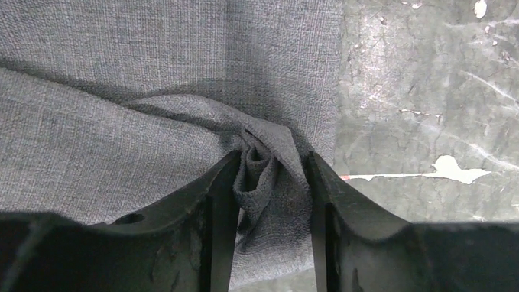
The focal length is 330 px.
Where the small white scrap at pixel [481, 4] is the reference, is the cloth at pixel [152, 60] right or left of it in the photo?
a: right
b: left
b
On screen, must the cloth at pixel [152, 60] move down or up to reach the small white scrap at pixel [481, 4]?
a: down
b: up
b
